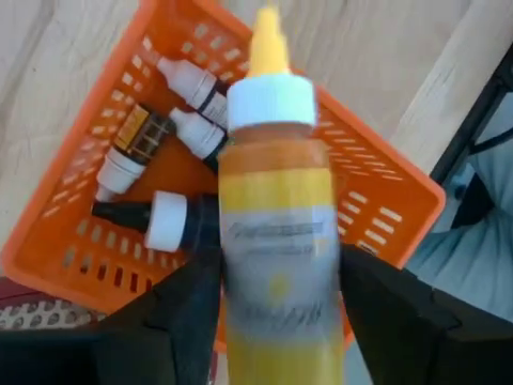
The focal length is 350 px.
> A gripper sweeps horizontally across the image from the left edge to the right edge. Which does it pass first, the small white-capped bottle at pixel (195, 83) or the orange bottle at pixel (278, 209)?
The small white-capped bottle.
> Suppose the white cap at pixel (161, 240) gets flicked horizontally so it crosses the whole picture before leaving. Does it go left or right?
Right.
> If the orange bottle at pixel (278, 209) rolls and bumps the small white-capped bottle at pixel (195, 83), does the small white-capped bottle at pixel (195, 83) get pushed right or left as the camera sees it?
Left.
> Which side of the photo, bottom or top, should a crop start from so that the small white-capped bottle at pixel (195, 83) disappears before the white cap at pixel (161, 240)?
Top.
